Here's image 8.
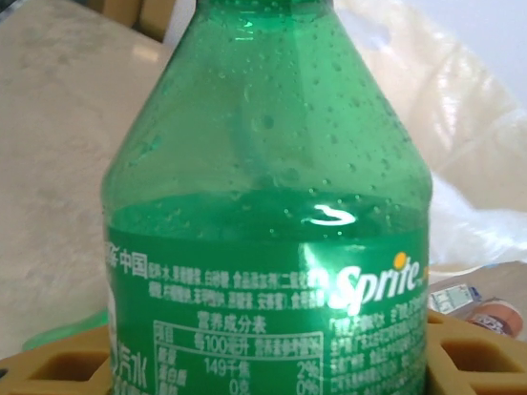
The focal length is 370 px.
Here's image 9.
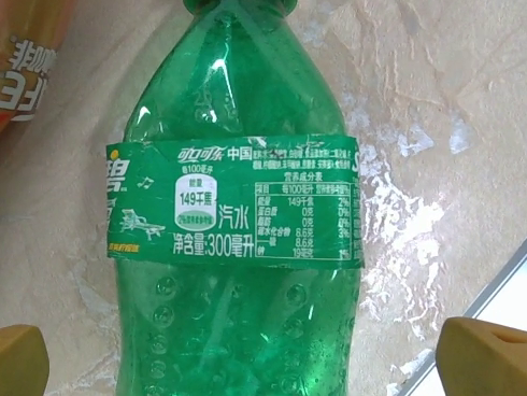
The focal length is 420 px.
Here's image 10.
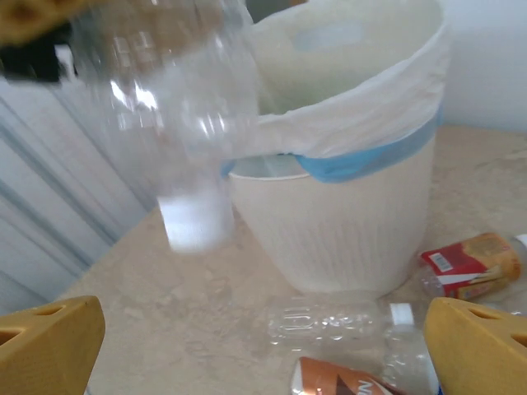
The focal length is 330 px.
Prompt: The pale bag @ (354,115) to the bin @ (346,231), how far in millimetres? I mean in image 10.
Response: 128 mm

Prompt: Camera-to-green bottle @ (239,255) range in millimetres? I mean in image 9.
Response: 89 mm

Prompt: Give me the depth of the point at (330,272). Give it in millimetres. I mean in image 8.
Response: 49 mm

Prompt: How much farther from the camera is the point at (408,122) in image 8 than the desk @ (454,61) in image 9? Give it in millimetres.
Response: 275 mm

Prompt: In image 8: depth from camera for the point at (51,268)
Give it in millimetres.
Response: 371 mm

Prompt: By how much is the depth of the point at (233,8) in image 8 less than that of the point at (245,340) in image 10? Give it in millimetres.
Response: 371 mm

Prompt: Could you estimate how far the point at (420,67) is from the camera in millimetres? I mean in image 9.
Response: 143 mm

